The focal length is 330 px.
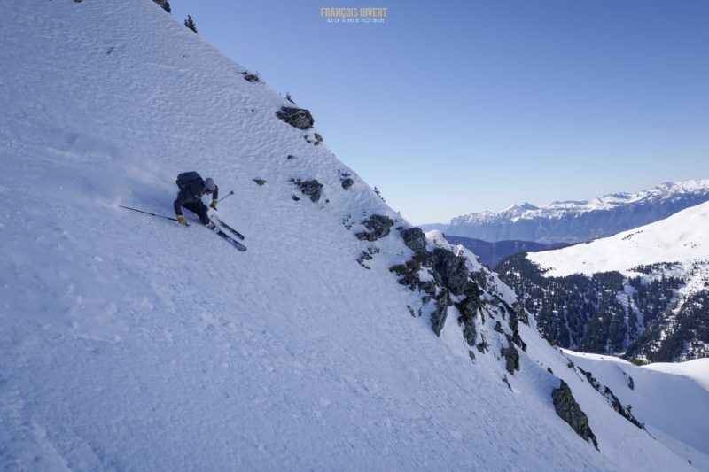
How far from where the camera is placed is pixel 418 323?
62.2 feet

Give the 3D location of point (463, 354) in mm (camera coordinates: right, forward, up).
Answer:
(6436, 19219, -6983)

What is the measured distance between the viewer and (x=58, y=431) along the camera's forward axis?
5480 mm

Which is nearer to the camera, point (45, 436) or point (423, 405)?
point (45, 436)

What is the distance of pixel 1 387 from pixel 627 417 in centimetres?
4972

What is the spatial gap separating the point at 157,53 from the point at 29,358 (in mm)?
27186

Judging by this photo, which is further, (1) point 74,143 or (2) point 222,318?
(1) point 74,143

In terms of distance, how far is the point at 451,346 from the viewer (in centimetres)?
1897

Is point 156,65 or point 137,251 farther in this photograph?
point 156,65

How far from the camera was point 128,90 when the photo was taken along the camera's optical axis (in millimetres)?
20875

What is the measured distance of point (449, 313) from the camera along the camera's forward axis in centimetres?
2153

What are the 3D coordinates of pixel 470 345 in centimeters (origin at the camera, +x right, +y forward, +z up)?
(740, 2091, -703)

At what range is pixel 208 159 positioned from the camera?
806 inches

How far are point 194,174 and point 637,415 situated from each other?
75642mm

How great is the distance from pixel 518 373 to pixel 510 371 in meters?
1.23

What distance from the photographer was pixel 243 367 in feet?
31.0

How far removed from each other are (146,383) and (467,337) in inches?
737

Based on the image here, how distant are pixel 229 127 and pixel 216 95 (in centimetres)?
399

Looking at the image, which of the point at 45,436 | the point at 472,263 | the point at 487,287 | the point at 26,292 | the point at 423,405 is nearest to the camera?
the point at 45,436

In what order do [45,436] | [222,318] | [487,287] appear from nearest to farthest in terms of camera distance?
[45,436]
[222,318]
[487,287]

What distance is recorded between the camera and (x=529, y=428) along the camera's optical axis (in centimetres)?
1622

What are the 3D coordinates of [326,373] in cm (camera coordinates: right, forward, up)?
(-99, 1154, -485)

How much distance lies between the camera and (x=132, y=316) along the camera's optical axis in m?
8.83
